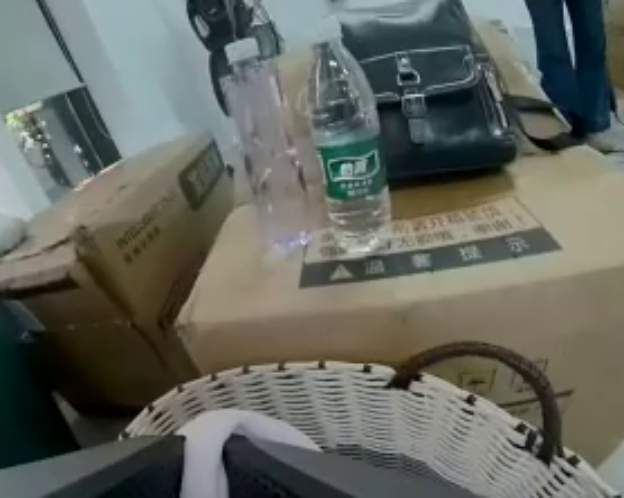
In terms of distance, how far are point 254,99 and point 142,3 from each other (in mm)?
2083

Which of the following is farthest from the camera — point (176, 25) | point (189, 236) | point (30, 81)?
point (176, 25)

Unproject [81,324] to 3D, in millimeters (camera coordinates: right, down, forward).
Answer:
(-413, 137, 512)

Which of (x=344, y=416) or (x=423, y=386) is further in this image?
(x=344, y=416)

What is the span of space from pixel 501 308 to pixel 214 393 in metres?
0.27

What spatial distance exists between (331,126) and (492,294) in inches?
7.57

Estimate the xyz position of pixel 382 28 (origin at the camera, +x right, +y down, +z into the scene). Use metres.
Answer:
(0.115, -0.315, 0.464)

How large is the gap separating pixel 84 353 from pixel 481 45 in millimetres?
858

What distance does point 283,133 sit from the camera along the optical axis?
0.34 meters

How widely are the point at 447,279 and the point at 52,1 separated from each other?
2.03 meters

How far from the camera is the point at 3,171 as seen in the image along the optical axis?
2.610 feet

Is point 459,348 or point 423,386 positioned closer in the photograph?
point 459,348

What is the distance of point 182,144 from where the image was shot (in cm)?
88.3

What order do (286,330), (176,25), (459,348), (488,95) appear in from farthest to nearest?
(176,25)
(488,95)
(286,330)
(459,348)

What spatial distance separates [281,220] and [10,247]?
0.60 meters

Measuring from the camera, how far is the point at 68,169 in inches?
57.31

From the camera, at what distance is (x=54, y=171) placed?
1.37 meters

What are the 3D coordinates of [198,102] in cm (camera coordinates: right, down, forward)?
(-71.7, -101.1, 211.9)

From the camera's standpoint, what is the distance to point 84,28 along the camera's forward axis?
1.25m

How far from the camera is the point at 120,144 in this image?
1.58 metres

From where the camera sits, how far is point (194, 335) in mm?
322

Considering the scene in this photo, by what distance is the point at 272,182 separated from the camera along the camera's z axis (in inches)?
13.89

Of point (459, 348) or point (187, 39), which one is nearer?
point (459, 348)
